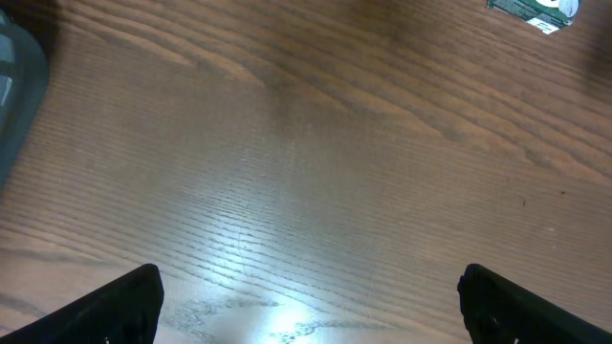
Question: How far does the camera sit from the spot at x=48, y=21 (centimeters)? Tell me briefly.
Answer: 24.2 cm.

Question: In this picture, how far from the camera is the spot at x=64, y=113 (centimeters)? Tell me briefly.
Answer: 25.0 cm.

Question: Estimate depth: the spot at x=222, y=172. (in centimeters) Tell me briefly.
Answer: Approximately 26.3 cm.

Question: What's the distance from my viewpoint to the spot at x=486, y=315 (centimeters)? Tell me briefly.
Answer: About 7.8 cm from the camera.

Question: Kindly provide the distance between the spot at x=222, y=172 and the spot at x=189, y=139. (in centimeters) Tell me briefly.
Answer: Roughly 3.8 cm.

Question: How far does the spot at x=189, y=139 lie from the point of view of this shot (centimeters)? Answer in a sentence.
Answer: Its depth is about 25.9 cm.

